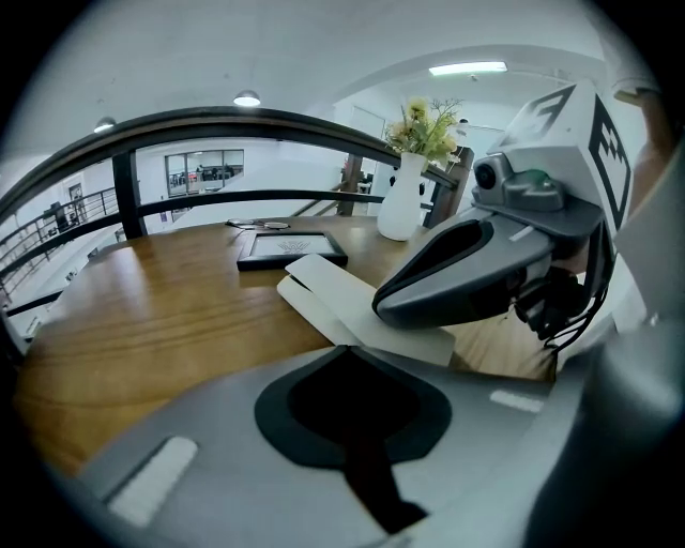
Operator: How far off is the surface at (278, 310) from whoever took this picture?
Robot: Approximately 0.142 m.
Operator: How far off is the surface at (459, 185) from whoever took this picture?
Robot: Approximately 0.912 m.
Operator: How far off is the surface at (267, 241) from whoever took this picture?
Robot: Approximately 0.239 m.
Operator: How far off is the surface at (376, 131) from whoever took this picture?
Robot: Approximately 2.785 m.
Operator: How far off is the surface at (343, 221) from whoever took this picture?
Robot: Approximately 0.443 m.
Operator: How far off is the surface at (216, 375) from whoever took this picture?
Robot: Approximately 0.080 m.
